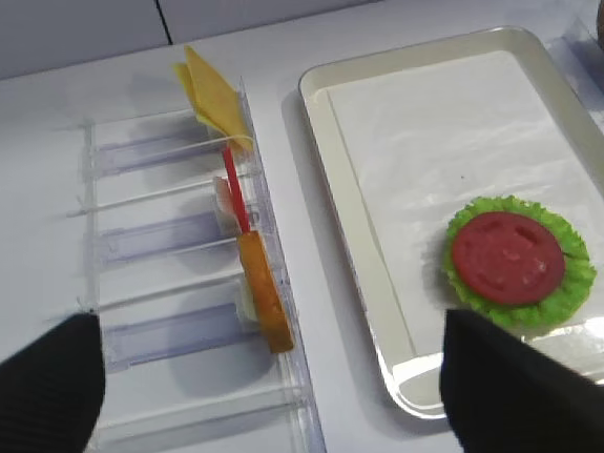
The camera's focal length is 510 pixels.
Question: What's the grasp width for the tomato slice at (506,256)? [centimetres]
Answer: 8.5

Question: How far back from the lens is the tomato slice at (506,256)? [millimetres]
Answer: 414

